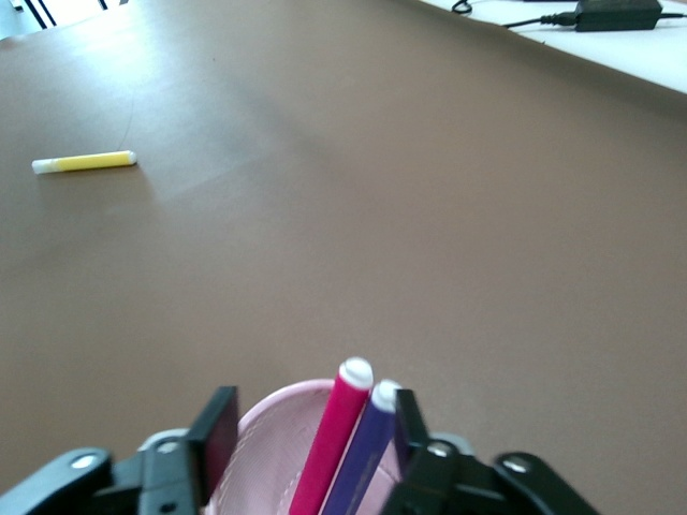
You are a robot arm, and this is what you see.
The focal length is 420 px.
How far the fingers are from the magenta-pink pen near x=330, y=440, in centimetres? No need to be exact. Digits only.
2

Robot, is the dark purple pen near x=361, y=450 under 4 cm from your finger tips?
yes

